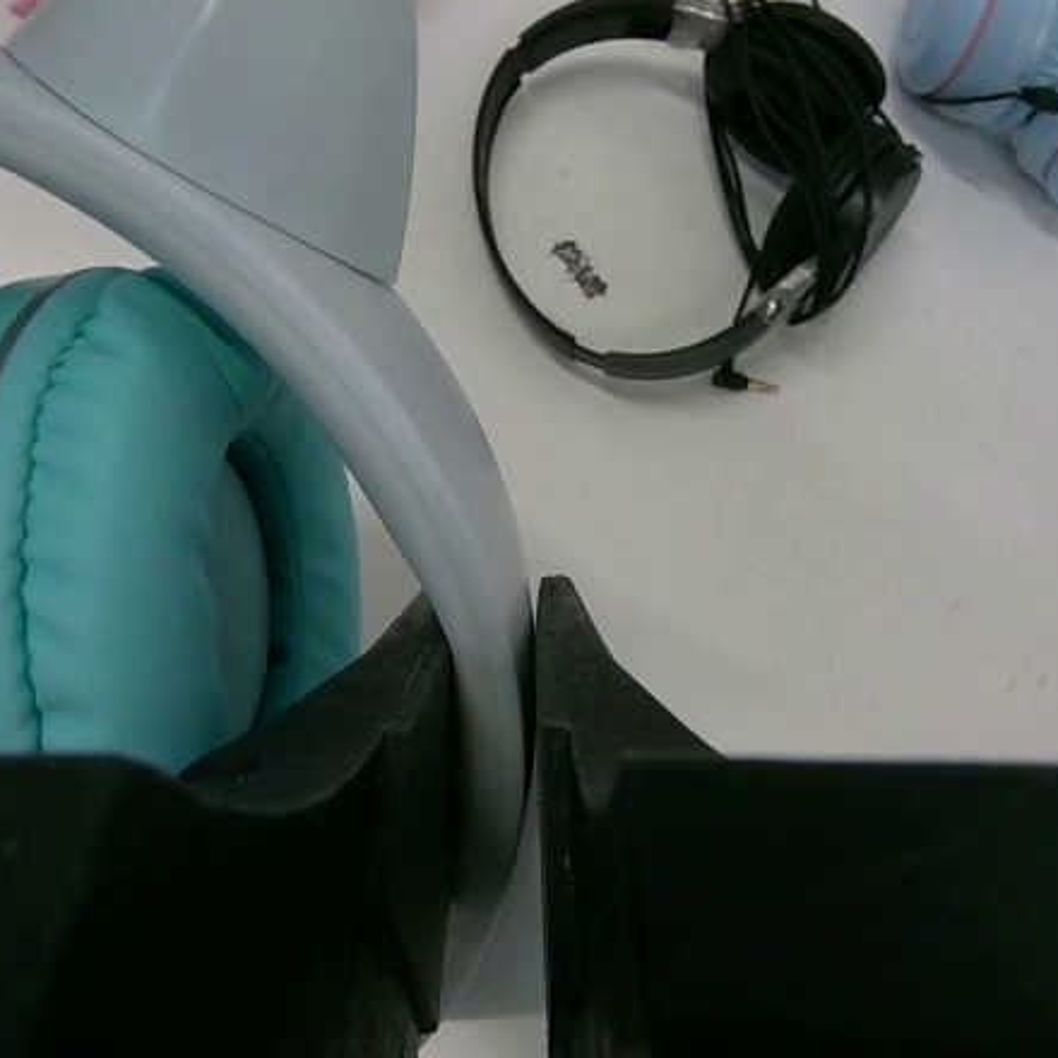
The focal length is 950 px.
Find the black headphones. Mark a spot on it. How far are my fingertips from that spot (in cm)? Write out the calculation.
Where the fingertips would meet: pixel (501, 595), depth ≈ 14.9 cm
Black headphones: pixel (792, 78), depth ≈ 34.5 cm
Ahead = object depth - fingertip depth = 34.5 - 14.9 = 19.6 cm
Right of the fingertips ≈ 9.9 cm
Down from the fingertips ≈ -16.5 cm
Total distance = √(ahead² + right² + down²) = √(19.6² + 9.9² + (-16.5)²) = 27.5 cm
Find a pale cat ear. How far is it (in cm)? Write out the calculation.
Position in the image: (236, 42)
Edge pixels: (56, 92), (414, 92)
Size in pixels = 414 - 56 = 358 px
True size ≈ 4.0 cm
Depth = focal length × true size / size in pixels = 950 × 4.0 / 358 = 10.6 cm
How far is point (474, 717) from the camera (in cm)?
11.4
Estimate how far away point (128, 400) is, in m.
0.100
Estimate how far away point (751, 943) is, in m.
0.030
